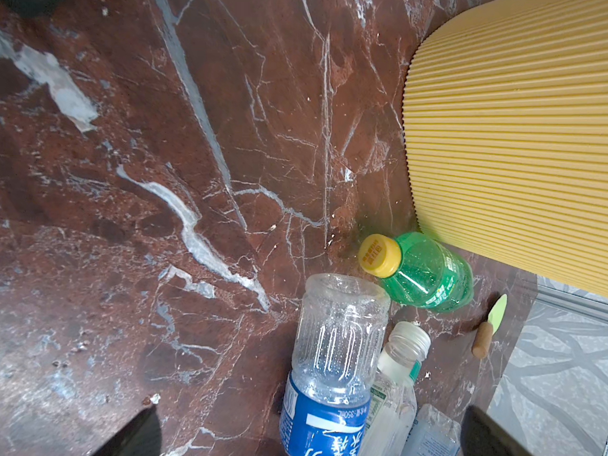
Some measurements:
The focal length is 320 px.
### in this photo, which way does the yellow cap near (380,250) have to slide to end up at the yellow lattice bin near (587,96): right or left?
Right

### So the gripper's too far from the yellow lattice bin near (587,96) — which way should it move in the image, up or down?
Up

### Determine whether the yellow lattice bin near (587,96) is down or up from the yellow cap near (380,250) in the image.
Up

### Picture the gripper moving 7 cm forward the way it points: would its fingertips end up past the yellow lattice bin near (587,96)? True or false?
False

